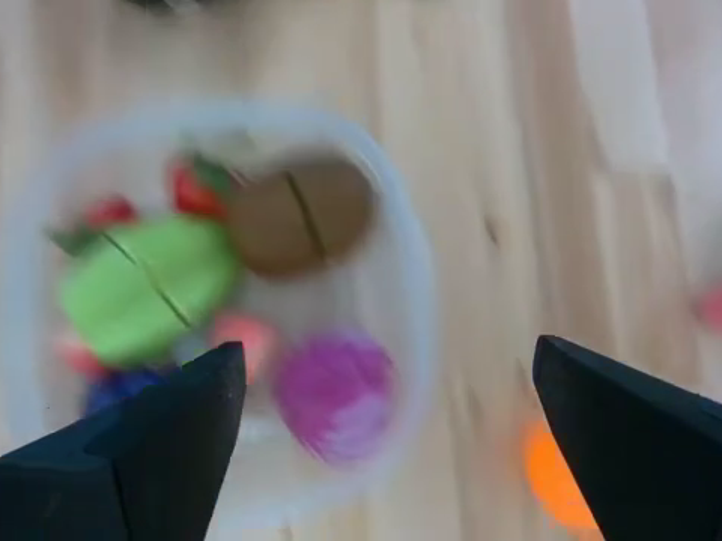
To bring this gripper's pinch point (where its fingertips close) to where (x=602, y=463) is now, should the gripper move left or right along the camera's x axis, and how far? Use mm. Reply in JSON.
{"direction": "right", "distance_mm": 35}

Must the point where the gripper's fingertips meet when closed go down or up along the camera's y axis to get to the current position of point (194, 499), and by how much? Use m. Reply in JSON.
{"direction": "down", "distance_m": 0.018}

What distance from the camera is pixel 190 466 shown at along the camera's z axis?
0.077m

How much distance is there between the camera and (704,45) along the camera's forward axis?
0.279 metres

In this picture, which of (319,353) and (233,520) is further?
(233,520)

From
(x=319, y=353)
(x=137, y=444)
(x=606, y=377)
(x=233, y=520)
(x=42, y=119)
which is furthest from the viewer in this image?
(x=42, y=119)

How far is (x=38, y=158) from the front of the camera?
0.790 ft

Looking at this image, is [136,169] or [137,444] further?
[136,169]

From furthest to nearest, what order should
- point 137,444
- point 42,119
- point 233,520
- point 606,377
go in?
1. point 42,119
2. point 233,520
3. point 606,377
4. point 137,444

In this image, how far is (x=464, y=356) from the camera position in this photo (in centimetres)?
24.3

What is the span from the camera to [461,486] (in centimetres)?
23.4

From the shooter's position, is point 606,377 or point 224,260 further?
point 224,260

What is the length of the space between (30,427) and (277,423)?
0.382 ft

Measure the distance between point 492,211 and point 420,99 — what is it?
0.232 feet

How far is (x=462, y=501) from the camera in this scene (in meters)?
0.233

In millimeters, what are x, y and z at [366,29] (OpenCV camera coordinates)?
(3, -131, 265)

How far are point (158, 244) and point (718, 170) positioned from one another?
0.289 metres

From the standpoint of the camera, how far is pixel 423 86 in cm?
26.3

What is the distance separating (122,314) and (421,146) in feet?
0.545

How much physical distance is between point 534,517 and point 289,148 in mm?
220

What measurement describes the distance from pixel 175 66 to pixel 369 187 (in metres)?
0.133

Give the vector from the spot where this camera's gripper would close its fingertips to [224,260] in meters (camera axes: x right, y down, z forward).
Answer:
(-0.064, -0.024, 0.096)

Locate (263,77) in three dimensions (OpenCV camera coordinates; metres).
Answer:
(-0.052, -0.102, 0.257)

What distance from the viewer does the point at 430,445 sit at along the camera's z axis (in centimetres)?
23.6

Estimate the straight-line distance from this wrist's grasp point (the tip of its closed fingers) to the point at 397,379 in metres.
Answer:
0.134

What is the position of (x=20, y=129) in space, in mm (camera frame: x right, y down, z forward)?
(-175, -72, 242)

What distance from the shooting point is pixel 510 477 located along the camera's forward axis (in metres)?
0.237
